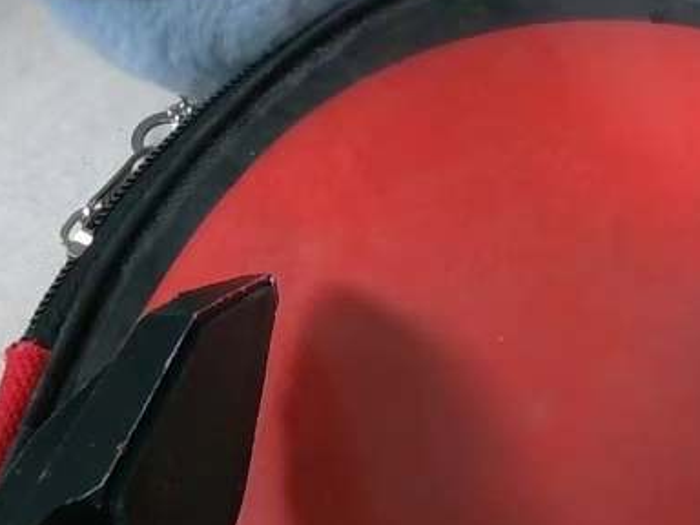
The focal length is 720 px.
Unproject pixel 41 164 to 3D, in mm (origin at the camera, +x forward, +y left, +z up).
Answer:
(171, 70, 23)

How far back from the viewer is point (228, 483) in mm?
84

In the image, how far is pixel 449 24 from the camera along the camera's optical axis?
131 millimetres

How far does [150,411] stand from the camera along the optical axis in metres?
0.068

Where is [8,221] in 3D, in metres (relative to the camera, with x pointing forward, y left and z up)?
(0.165, 0.075, 0.009)

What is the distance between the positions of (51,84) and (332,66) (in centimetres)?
8.7

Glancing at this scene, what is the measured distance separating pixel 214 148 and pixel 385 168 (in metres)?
0.030

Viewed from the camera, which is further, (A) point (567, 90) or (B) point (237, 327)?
(A) point (567, 90)

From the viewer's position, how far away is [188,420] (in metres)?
0.073

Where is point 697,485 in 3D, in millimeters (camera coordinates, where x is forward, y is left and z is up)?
(92, -46, -29)

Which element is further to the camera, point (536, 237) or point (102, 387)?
point (536, 237)

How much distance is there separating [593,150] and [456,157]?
0.076 ft

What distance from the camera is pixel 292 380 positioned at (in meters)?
0.110

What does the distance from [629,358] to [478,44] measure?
0.063 m

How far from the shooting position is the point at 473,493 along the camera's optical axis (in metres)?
0.098

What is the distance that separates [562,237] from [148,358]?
6.7 cm

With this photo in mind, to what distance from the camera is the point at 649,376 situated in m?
0.101

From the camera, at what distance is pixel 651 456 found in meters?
0.095

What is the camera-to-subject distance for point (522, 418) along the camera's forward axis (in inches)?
4.00
